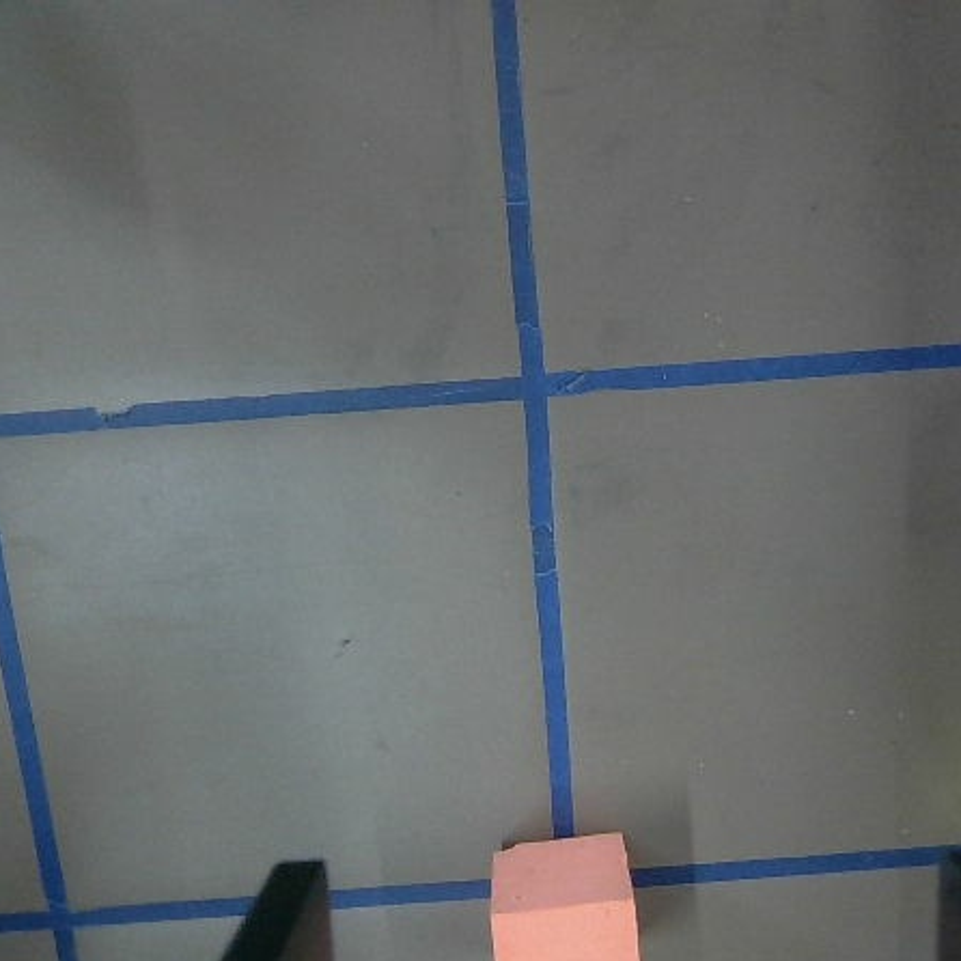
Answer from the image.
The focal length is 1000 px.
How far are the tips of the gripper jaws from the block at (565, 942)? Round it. approx. 29 cm
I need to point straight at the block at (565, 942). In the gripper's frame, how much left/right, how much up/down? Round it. left: 1 cm, then down: 15 cm
